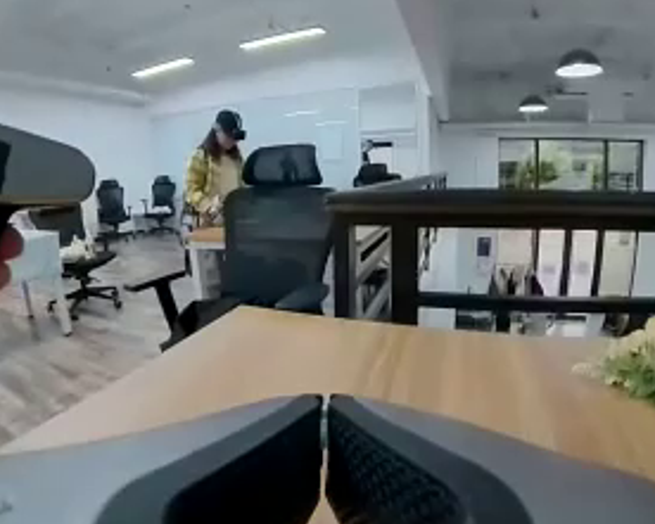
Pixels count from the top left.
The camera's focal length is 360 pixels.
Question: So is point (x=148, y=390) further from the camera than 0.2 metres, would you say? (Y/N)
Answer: Y

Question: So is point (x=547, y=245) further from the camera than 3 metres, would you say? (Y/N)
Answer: Y

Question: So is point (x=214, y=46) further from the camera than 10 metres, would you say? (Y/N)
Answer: N

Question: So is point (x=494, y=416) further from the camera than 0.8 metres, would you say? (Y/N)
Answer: N

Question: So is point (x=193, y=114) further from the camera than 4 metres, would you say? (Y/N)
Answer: Y

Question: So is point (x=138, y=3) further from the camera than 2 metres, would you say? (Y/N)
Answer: Y

